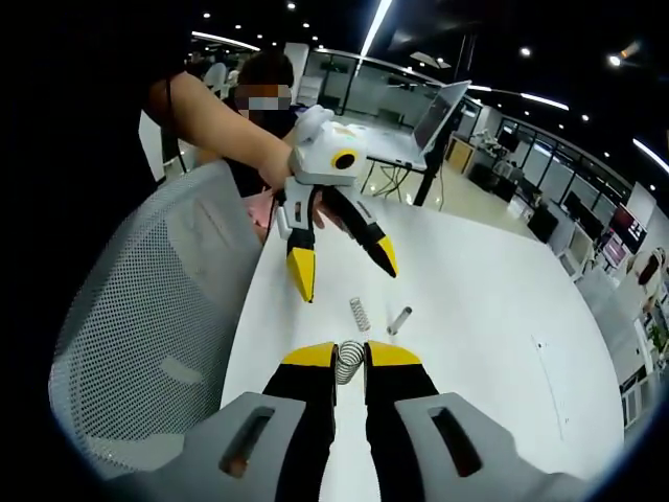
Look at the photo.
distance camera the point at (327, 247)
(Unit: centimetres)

The point at (327, 247) sits about 42.1 centimetres away.

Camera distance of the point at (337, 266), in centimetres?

That's 38.7 centimetres.

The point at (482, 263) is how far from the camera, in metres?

0.503 metres or so.

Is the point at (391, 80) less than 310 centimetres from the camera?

No.

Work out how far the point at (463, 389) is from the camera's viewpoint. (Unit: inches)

It's 9.4 inches away.

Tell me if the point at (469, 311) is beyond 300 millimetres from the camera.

Yes.

